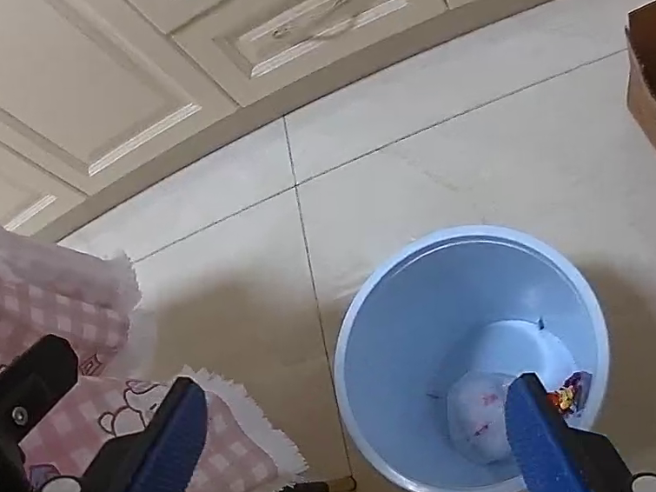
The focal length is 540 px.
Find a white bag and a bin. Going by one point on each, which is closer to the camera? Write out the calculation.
White bag: pixel (480, 411), depth ≈ 62.6 cm
Bin: pixel (397, 276), depth ≈ 51.6 cm
Compare the depths: 51.6 < 62.6
Answer: bin
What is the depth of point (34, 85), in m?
0.753
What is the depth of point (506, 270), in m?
0.538
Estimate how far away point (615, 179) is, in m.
0.710
